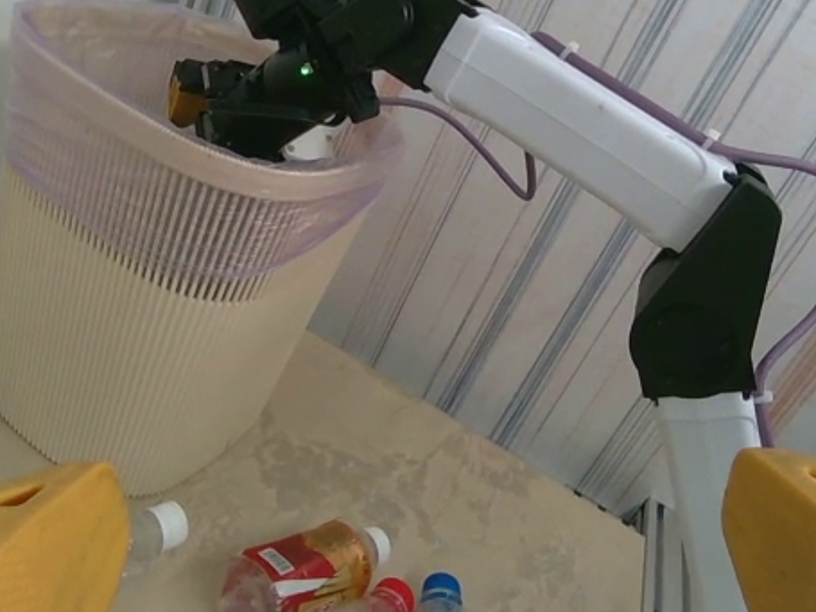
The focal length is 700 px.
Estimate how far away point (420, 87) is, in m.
0.42
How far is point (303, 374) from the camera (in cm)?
73.8
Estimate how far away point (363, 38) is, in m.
0.41
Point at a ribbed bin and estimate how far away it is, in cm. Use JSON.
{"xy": [165, 264], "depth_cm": 42.1}
